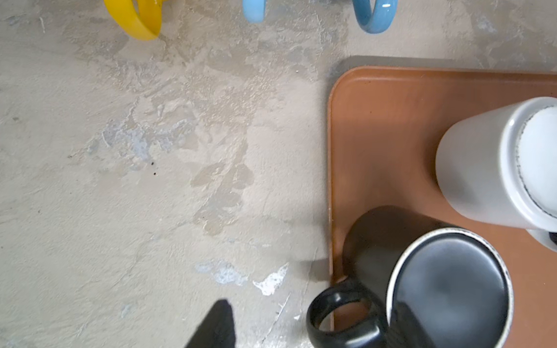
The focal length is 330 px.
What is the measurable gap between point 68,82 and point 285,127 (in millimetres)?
169

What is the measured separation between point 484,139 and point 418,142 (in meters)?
0.08

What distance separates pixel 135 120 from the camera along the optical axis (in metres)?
0.27

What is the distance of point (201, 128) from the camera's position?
276mm

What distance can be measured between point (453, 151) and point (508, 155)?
0.05 meters

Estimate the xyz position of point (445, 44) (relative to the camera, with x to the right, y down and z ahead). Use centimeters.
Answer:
(15.8, -11.5, 28.3)

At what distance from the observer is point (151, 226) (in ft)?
0.91

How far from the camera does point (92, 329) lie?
10.96 inches

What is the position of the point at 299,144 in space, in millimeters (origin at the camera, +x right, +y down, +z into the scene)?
(19, -24, 280)

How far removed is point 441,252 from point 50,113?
292 millimetres

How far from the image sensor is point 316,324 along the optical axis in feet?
0.79

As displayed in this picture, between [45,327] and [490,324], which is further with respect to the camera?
[45,327]

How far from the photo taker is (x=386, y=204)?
282 millimetres

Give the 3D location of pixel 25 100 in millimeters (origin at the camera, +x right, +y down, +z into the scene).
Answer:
(-187, -54, 271)

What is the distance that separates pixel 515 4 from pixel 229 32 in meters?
0.28

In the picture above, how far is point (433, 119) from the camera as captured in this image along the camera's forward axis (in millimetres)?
281

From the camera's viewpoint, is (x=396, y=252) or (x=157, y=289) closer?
(x=396, y=252)

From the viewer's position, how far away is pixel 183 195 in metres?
0.28

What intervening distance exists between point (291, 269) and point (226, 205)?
72 millimetres

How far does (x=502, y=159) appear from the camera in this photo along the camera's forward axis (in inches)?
7.48
